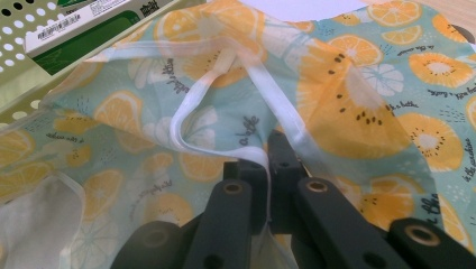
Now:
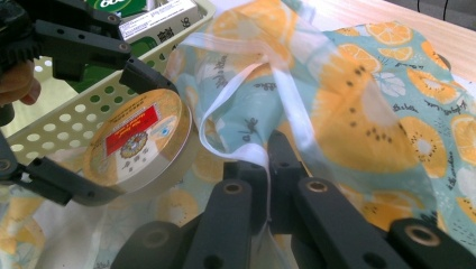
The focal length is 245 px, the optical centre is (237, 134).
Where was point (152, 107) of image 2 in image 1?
moved
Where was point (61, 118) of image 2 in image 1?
[32, 104]
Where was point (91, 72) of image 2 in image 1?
[65, 52]
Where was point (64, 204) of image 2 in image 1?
moved
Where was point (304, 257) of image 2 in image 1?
on the gripper
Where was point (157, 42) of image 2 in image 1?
[141, 19]
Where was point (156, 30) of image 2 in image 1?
[139, 6]
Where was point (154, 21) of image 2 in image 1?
out of view
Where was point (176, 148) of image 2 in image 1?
moved
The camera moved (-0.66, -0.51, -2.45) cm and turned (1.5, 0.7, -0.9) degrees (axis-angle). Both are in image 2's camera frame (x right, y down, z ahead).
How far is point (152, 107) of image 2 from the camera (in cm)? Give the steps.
Same point in image 1: it moved, so can't triangulate
Depth ≈ 14.7 cm
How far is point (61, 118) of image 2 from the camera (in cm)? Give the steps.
Same point in image 1: (32, 104)
Lens distortion: small
Without the rotation = (32, 104) rotated by (-1.5, -0.7, 0.9) degrees = (28, 107)
Shift in x = 28 - 61 = -33 px
Pixels from centre = 28 - 237 = -209 px
Depth = (focal length * move right - pixels from centre * move ahead) / shift = (245 * (-0.66) - (-209) * (-2.45)) / (-33) = (-161.7 - 512.05) / (-33) = -673.75 / (-33) = 20.4 cm
